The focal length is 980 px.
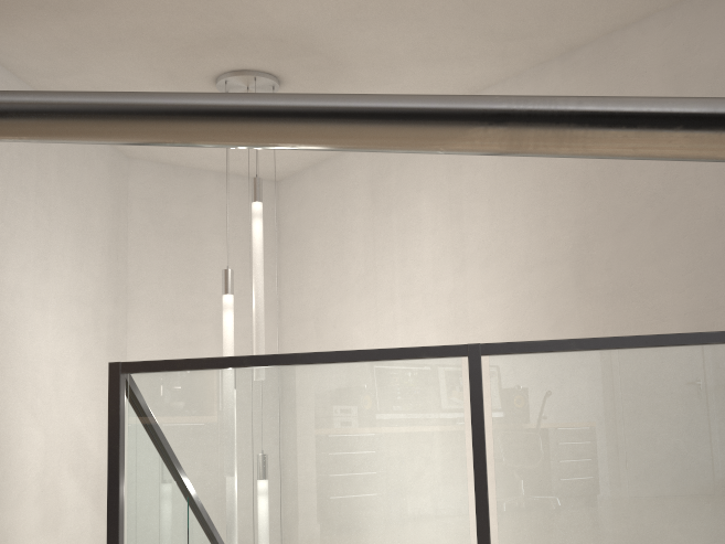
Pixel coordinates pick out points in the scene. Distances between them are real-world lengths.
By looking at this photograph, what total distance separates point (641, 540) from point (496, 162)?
261 centimetres

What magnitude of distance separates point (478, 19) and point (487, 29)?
0.43 ft

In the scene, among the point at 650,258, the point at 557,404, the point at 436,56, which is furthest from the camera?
the point at 436,56

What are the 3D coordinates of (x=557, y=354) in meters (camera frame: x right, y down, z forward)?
(0.80, 0.34, 3.96)

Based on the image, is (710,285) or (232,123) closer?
(232,123)

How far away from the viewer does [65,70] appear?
546 cm

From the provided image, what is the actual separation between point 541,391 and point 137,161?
412cm

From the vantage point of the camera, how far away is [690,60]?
184 inches

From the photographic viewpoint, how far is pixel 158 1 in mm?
4668

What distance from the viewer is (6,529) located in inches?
202

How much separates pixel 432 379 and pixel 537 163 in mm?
1912

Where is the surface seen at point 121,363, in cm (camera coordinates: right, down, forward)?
(-102, 39, 423)

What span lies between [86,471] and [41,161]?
1892mm

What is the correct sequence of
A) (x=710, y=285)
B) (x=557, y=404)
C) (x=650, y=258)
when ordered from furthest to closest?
(x=650, y=258)
(x=710, y=285)
(x=557, y=404)

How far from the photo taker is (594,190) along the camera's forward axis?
5.11m

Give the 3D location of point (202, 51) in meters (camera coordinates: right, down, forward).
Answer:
(-0.84, -1.17, 5.24)

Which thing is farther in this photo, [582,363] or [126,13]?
[126,13]

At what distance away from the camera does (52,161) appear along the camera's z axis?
5.90 metres

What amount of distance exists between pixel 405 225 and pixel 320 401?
2.50 meters

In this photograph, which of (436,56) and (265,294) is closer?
(436,56)

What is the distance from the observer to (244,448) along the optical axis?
410cm

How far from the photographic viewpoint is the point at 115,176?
6811mm

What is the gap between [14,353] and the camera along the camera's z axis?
5.32 meters
